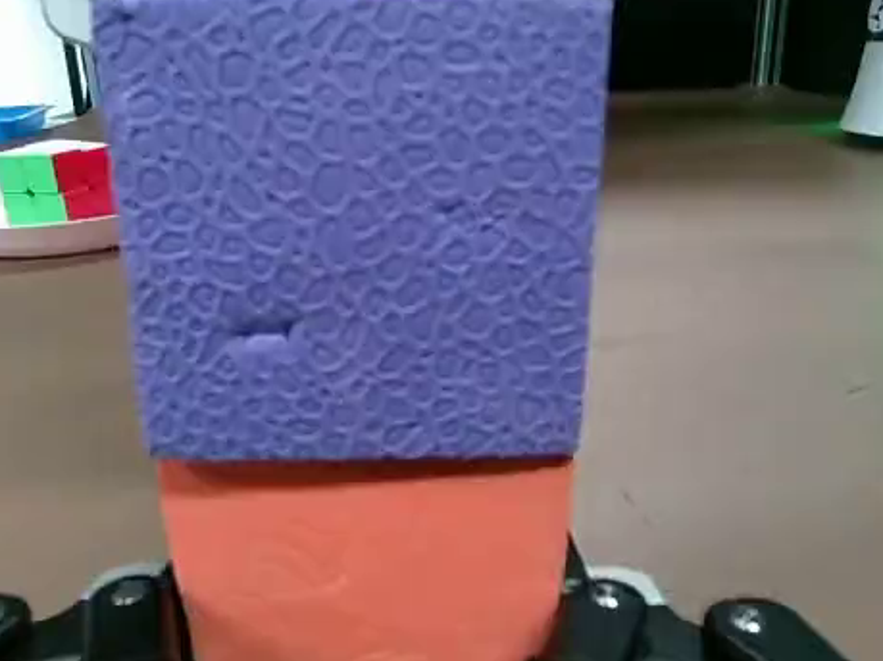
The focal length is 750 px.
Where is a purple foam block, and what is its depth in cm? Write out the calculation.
Pixel: (356, 171)
Edge pixels: (122, 228), (594, 222)
Size in pixels = sqrt((594 - 122)^2 + (228 - 222)^2) = 472 px
Real size ≈ 5.6 cm
Depth = focal length * real size / size in pixels = 750 * 5.6 / 472 = 8.9 cm
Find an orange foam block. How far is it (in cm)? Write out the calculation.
Pixel: (360, 594)
Edge pixels: (183, 594), (556, 594)
Size in pixels = 556 - 183 = 373 px
Real size ≈ 5.3 cm
Depth = focal length * real size / size in pixels = 750 * 5.3 / 373 = 10.7 cm
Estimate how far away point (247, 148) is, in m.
0.084
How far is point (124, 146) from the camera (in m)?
0.085
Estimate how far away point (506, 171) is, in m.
0.086
